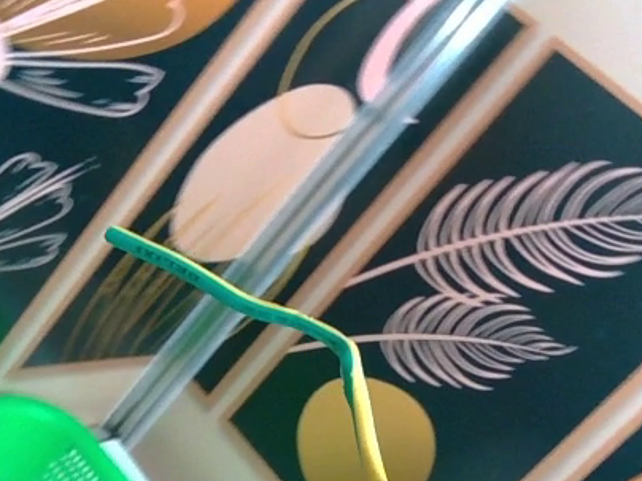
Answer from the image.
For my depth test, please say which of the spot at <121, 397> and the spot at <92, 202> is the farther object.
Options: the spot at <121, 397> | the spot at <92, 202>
the spot at <121, 397>
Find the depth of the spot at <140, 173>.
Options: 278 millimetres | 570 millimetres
570 millimetres
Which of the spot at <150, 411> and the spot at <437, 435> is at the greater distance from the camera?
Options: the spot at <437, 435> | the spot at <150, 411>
the spot at <150, 411>
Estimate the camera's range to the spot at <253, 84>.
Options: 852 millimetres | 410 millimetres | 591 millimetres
591 millimetres
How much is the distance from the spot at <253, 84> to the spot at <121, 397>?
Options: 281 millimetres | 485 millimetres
485 millimetres
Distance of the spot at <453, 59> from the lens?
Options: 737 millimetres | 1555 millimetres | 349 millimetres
737 millimetres
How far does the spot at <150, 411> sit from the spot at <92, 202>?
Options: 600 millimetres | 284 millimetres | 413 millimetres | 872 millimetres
413 millimetres
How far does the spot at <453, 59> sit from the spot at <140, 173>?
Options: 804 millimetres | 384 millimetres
384 millimetres
